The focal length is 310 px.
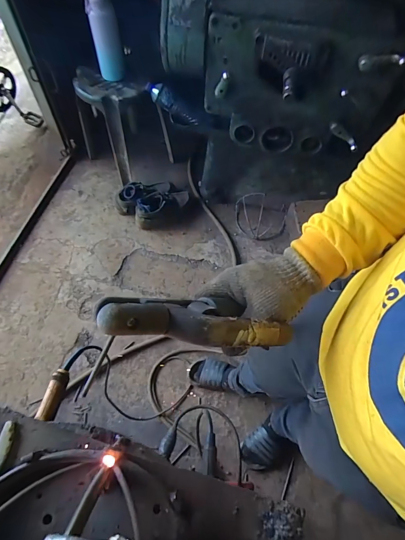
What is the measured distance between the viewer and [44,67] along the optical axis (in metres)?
1.185

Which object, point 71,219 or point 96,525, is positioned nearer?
point 96,525

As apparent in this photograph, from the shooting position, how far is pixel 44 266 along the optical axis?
1285 millimetres

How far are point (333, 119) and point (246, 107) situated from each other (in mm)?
274

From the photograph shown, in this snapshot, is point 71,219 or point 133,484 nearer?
point 133,484

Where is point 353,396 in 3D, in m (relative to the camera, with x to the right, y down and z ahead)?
(0.131, 0.109, 0.272)

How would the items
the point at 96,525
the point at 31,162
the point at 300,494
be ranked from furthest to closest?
the point at 31,162 > the point at 300,494 > the point at 96,525

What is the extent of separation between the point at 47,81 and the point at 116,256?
2.383 ft

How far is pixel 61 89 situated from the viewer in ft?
4.147

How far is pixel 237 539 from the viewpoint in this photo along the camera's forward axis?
28.2 cm

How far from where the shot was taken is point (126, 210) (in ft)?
4.507

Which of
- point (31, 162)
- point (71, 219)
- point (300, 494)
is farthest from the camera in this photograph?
point (31, 162)

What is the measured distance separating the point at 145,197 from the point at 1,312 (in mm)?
717

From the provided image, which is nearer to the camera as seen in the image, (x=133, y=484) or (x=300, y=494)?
(x=133, y=484)

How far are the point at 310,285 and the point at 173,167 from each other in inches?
50.81

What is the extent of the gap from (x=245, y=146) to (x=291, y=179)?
1.138ft

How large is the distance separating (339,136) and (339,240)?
84.6 cm

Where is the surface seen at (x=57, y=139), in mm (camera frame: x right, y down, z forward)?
(-678, -610, 1467)

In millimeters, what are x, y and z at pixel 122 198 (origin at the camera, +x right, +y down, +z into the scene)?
(-346, -310, 1359)

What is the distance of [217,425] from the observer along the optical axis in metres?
1.064

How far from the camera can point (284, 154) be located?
3.804 ft

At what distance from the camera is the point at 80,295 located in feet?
4.113

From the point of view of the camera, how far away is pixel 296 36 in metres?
0.831
